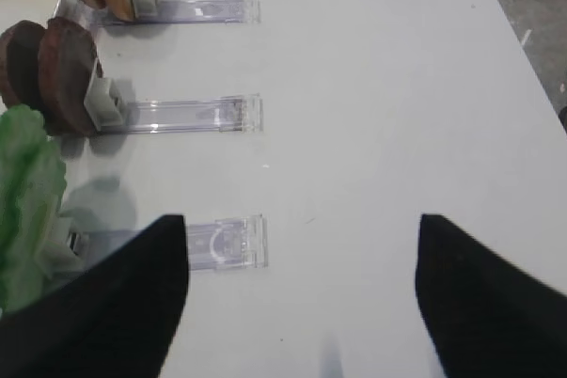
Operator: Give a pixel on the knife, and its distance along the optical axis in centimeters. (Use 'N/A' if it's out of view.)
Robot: N/A
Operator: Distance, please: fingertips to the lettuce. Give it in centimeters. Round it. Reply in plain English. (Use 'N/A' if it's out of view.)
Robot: 18cm in a straight line.
